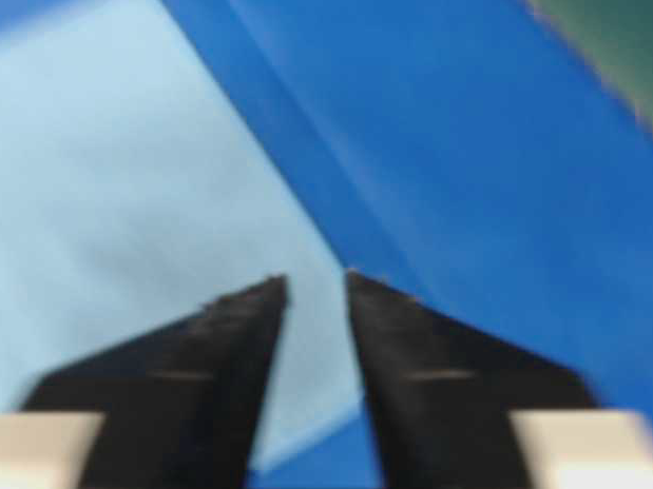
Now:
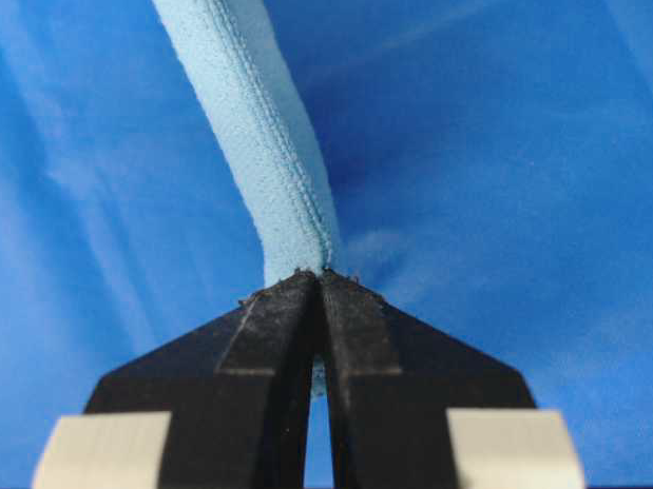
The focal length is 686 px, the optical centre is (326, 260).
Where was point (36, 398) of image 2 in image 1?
out of view
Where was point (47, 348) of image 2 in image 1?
out of view
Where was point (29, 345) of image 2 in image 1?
out of view
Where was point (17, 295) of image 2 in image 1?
out of view
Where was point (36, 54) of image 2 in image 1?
out of view
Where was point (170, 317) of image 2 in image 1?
out of view
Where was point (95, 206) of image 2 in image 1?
out of view
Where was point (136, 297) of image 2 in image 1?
out of view
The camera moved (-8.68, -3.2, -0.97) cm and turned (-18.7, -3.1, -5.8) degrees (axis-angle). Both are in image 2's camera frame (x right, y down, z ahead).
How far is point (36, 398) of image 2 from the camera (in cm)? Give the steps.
Same point in image 1: out of view, so can't triangulate
Estimated depth ≈ 30.8 cm
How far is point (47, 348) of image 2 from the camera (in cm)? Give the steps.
Same point in image 1: out of view, so can't triangulate
Estimated depth ≈ 31.0 cm
